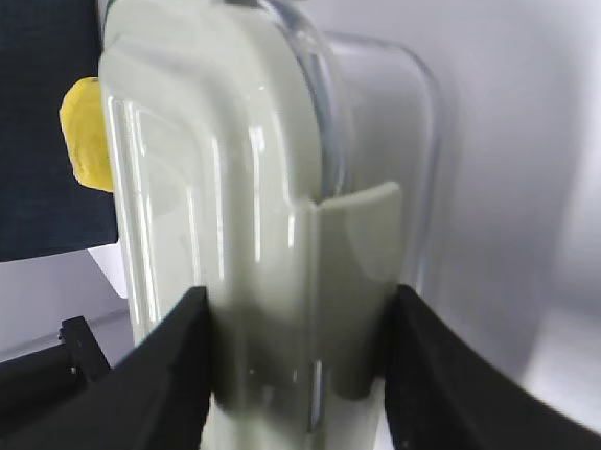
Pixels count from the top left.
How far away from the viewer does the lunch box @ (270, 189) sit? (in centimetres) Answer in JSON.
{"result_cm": 8.6}
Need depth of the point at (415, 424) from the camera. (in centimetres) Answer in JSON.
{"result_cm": 9.6}
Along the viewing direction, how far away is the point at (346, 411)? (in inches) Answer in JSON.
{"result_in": 4.2}
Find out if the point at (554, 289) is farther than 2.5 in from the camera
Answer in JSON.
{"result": true}
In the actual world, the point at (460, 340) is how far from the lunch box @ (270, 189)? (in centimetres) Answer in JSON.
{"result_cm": 4.4}
